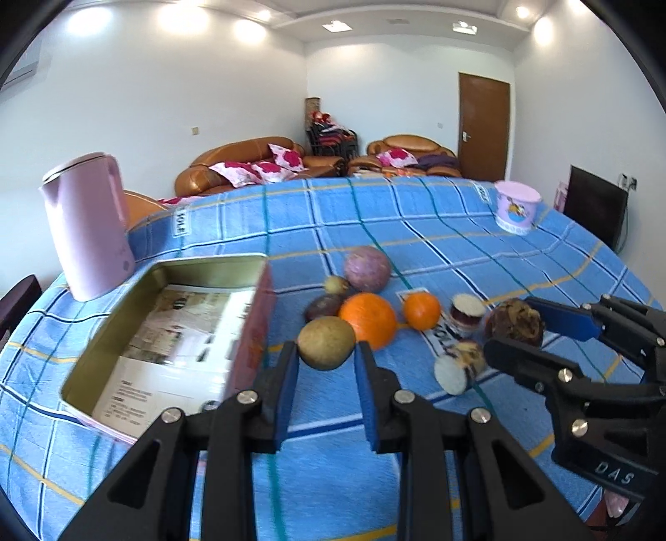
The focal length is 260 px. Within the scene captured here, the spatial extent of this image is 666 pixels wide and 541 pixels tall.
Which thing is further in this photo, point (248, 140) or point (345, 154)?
point (345, 154)

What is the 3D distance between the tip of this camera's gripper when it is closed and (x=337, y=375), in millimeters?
63

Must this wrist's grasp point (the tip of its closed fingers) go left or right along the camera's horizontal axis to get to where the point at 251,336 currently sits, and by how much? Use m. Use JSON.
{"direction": "left", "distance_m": 0.054}

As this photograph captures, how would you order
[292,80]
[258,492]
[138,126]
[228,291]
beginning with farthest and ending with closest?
1. [292,80]
2. [138,126]
3. [228,291]
4. [258,492]

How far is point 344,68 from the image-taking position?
314.3 cm

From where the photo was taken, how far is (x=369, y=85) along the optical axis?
3198 mm

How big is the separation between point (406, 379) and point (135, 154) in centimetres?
254.4

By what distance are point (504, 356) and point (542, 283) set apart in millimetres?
272

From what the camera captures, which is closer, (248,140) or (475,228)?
(475,228)

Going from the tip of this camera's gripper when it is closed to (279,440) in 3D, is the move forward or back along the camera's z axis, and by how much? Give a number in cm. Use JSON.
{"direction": "back", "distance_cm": 6.1}

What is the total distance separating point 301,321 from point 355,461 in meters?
0.137

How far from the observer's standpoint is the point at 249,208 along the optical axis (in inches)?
15.95

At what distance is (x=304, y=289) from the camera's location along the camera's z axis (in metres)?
0.279

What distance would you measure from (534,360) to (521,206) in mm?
433

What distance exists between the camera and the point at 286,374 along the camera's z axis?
95 millimetres

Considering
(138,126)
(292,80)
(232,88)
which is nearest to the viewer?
(138,126)

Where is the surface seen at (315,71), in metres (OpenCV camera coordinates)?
(-0.186, -3.759, 3.314)

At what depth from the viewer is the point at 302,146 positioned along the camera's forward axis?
3.867 meters

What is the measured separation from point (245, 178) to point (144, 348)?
7.124ft

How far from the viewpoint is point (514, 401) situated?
14.2 cm

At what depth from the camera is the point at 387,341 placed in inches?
7.63

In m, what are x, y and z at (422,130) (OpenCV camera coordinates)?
(1.549, -2.479, 3.319)

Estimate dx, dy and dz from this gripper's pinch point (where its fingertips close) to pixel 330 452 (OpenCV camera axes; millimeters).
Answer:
(3, 69, 2)

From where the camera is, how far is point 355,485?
114 mm

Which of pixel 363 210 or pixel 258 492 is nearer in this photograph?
pixel 258 492

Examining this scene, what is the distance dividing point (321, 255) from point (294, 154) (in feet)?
10.110

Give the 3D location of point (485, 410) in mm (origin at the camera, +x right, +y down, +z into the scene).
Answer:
(53, 41, 64)
